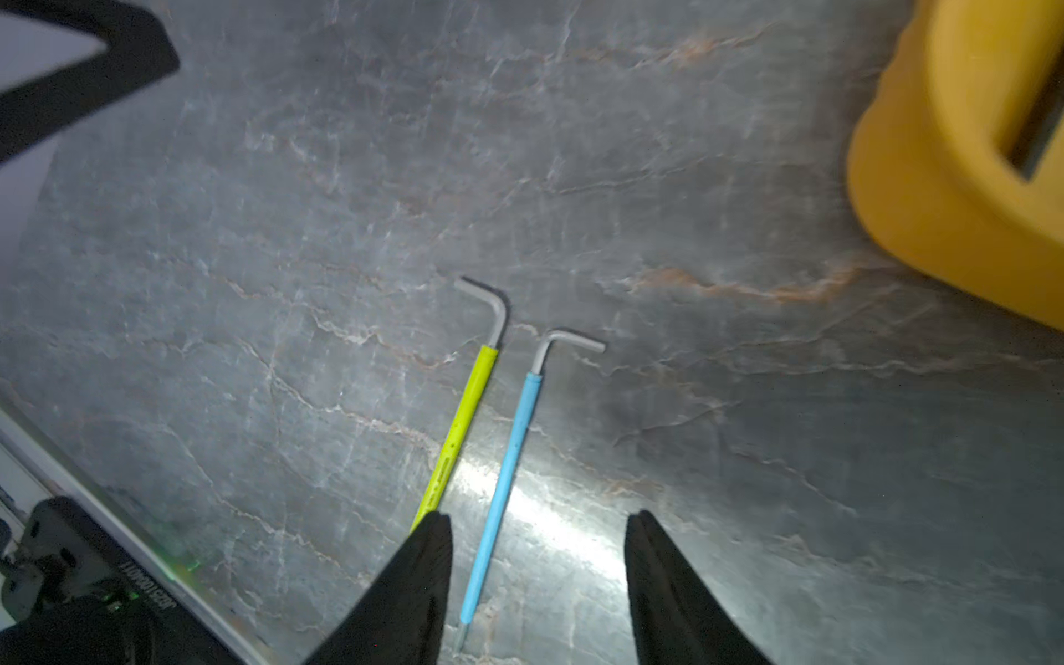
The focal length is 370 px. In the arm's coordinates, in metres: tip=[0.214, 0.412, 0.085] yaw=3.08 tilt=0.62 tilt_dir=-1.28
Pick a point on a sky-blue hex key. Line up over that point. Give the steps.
Sky-blue hex key: pixel (507, 461)
Going straight down, the gripper lands at: (573, 469)
Offset right in the image ≈ -0.029 m
Offset up in the image ≈ 0.002 m
Image right, in the arm's axes = (cos(yaw), sin(yaw)) = (cos(3.08), sin(3.08)) = (-0.998, 0.062)
Image up, in the arm's axes = (-sin(yaw), cos(yaw)) = (-0.062, -0.998)
Move = offset right × image right + offset up × image up = -0.029 × (-0.998, 0.062) + 0.002 × (-0.062, -0.998) = (0.029, -0.004) m
Goal = tip + move = (0.214, 0.412) + (0.029, -0.004) = (0.243, 0.408) m
Distance to move = √(0.029² + (-0.004)²) = 0.029 m
Lined up to begin with (within 0.02 m)? 0.029 ≥ 0.02, so no
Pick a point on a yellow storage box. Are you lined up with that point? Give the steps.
Yellow storage box: pixel (921, 189)
Going straight down, the gripper lands at: (573, 469)
Offset right in the image ≈ 0.102 m
Offset up in the image ≈ 0.085 m
Image right, in the arm's axes = (cos(yaw), sin(yaw)) = (cos(3.08), sin(3.08)) = (-0.998, 0.062)
Image up, in the arm's axes = (-sin(yaw), cos(yaw)) = (-0.062, -0.998)
Move = offset right × image right + offset up × image up = 0.102 × (-0.998, 0.062) + 0.085 × (-0.062, -0.998) = (-0.107, -0.079) m
Goal = tip + move = (0.214, 0.412) + (-0.107, -0.079) = (0.107, 0.333) m
Distance to move = √((-0.107)² + (-0.079)²) = 0.133 m
Lined up (within 0.02 m)? 0.133 ≥ 0.02, so no
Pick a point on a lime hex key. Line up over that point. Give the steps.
Lime hex key: pixel (461, 438)
Going straight down, the gripper lands at: (573, 469)
Offset right in the image ≈ -0.053 m
Offset up in the image ≈ 0.011 m
Image right, in the arm's axes = (cos(yaw), sin(yaw)) = (cos(3.08), sin(3.08)) = (-0.998, 0.062)
Image up, in the arm's axes = (-sin(yaw), cos(yaw)) = (-0.062, -0.998)
Move = offset right × image right + offset up × image up = -0.053 × (-0.998, 0.062) + 0.011 × (-0.062, -0.998) = (0.052, -0.014) m
Goal = tip + move = (0.214, 0.412) + (0.052, -0.014) = (0.266, 0.398) m
Distance to move = √(0.052² + (-0.014)²) = 0.054 m
Lined up to begin with (within 0.02 m)? 0.054 ≥ 0.02, so no
